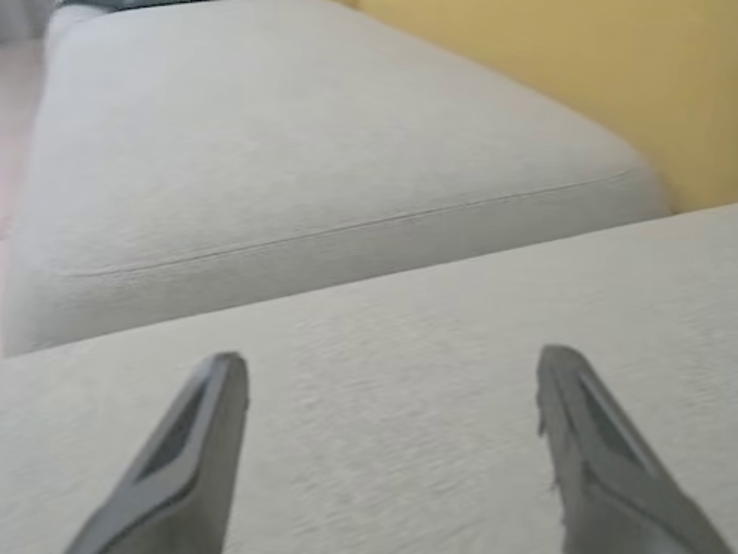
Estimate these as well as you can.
1. What is the direct line distance between the surface at <531, 121> and the surface at <47, 423>?
Roughly 0.517 m
2. What is the direct line distance between the surface at <104, 184> and the surface at <224, 17>?
Roughly 0.726 m
3. What is the direct line distance between the surface at <421, 156> and the surface at <361, 485>?
Roughly 0.407 m
4. depth of the surface at <421, 156>
Roughly 0.613 m
5. does the camera sit more than 0.97 m from the surface at <531, 121>
No
